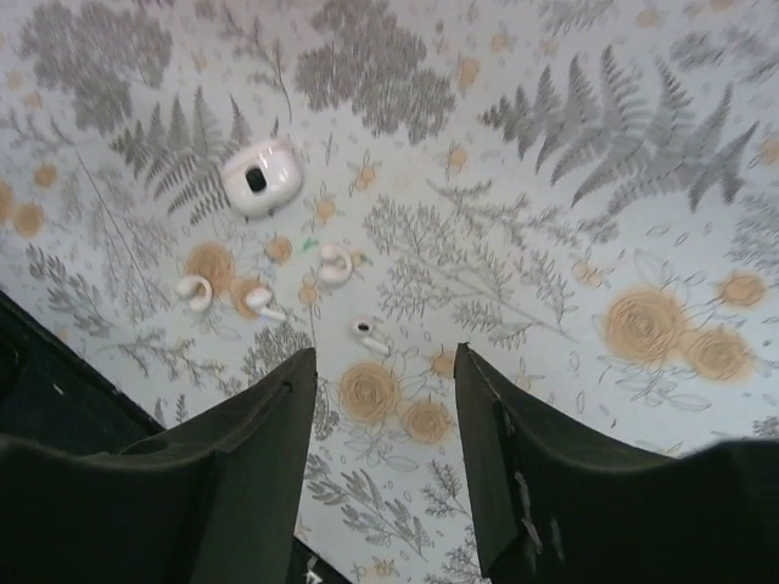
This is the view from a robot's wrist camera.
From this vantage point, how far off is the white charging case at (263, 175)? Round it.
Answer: About 0.32 meters
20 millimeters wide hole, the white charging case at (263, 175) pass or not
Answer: No
